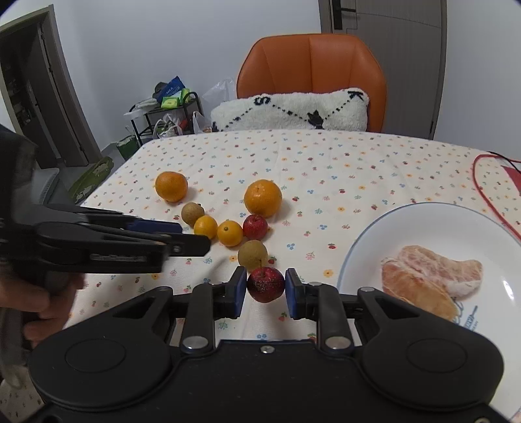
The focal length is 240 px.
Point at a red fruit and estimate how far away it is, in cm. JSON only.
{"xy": [264, 284], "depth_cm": 12.3}
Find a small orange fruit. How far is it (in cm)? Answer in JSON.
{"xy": [263, 196], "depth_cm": 24.2}
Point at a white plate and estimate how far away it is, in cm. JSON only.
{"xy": [456, 232], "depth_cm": 17.9}
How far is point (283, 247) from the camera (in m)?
0.228
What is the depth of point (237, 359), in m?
0.051
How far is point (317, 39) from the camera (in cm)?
66.2
